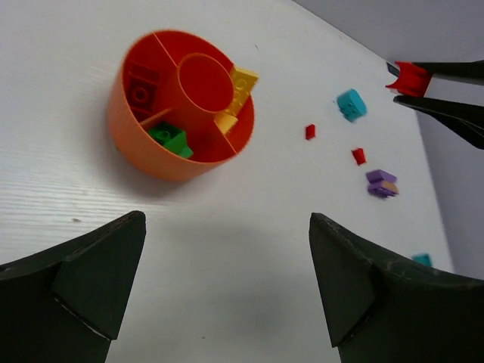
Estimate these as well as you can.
If this shot were printed on clear film and looked at from the back, would the tiny red lego at (310, 128) appear on the left or right of the green lego at (170, 136)?
=> left
If the green lego at (170, 136) were nudged slightly to the left from the camera's view, would the green lego at (170, 136) and the yellow lego at (244, 79) end up closer together or further apart?
=> further apart
Suppose you list the objects from nearest to farthest relative to the camera. Is the green lego at (170, 136) listed earlier than the tiny red lego at (310, 128)?
=> yes
Treated as a south-up map, would the green lego at (170, 136) lie to the south of the yellow lego at (244, 79)?
=> no
